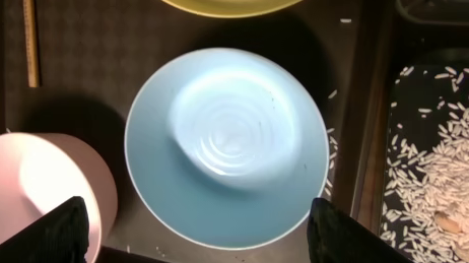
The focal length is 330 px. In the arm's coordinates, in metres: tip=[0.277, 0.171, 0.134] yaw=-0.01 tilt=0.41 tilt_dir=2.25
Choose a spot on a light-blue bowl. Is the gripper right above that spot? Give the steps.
Light-blue bowl: at (227, 137)
Going straight down, the gripper lands at: (249, 134)
Offset right in the image ≈ -0.015 m
Offset up in the image ≈ -0.003 m
Image right, in the arm's axes = (cos(yaw), sin(yaw)) = (cos(-0.01), sin(-0.01)) = (1.000, -0.010)
Image up, in the arm's axes = (-sin(yaw), cos(yaw)) = (0.010, 1.000)
Move = offset right * image right + offset up * image up = -0.015 * (1.000, -0.010) + (-0.003) * (0.010, 1.000) = (-0.015, -0.003) m
Goal = tip + move = (0.277, 0.171) + (-0.015, -0.003) = (0.262, 0.168) m
Length of the move = sqrt((-0.015)^2 + (-0.003)^2) = 0.015 m
Lined up (within 0.02 m)? 0.015 < 0.02, so yes
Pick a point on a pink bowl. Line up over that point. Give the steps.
Pink bowl: at (32, 170)
Going straight down, the gripper lands at: (249, 134)
Offset right in the image ≈ -0.187 m
Offset up in the image ≈ -0.044 m
Image right, in the arm's axes = (cos(yaw), sin(yaw)) = (cos(-0.01), sin(-0.01)) = (1.000, -0.010)
Image up, in the arm's axes = (-sin(yaw), cos(yaw)) = (0.010, 1.000)
Move = offset right * image right + offset up * image up = -0.187 * (1.000, -0.010) + (-0.044) * (0.010, 1.000) = (-0.187, -0.042) m
Goal = tip + move = (0.277, 0.171) + (-0.187, -0.042) = (0.090, 0.129) m
Length of the move = sqrt((-0.187)^2 + (-0.042)^2) = 0.192 m
Already lined up (within 0.02 m)? 0.192 >= 0.02, so no
